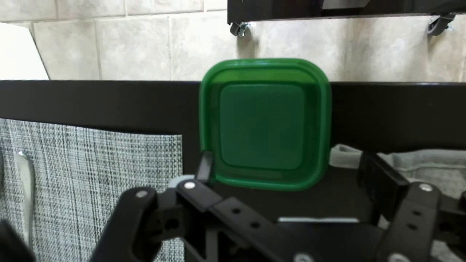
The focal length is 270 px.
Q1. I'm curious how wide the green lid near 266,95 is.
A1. Around 8.8 centimeters

